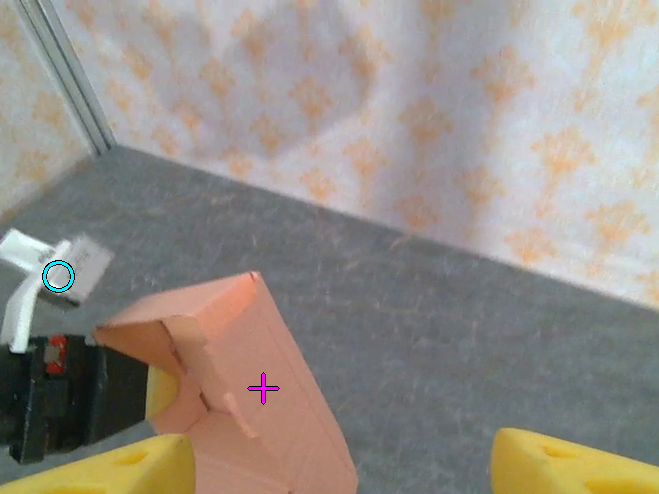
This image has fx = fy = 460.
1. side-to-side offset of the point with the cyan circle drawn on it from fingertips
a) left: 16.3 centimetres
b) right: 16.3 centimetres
a) left: 16.3 centimetres
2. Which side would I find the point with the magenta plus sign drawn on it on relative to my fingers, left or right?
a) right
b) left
b) left
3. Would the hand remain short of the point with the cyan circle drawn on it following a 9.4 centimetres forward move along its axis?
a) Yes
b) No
a) Yes
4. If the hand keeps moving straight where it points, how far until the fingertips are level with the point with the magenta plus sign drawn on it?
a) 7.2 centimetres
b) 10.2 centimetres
b) 10.2 centimetres
